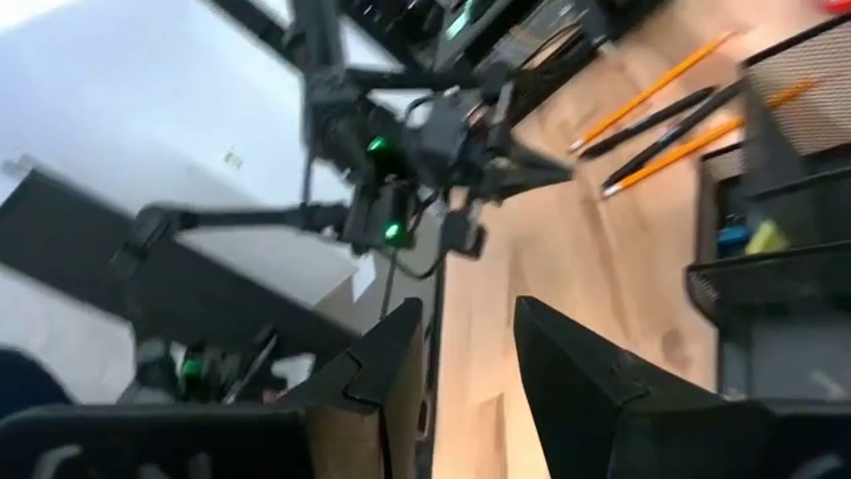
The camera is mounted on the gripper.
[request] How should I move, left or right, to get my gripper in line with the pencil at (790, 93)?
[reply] Right.
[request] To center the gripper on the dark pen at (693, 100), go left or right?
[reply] Right.
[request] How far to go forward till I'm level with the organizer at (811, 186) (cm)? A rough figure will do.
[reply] Around 9 centimetres.
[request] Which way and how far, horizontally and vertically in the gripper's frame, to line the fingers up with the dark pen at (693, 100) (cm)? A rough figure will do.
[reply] Right: 23 centimetres; up: 4 centimetres.
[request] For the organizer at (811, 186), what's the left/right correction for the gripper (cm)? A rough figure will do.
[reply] Right: 16 centimetres.
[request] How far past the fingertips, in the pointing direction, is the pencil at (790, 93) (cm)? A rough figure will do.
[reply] Around 19 centimetres.
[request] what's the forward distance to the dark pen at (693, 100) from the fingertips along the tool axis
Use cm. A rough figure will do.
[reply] Around 33 centimetres.
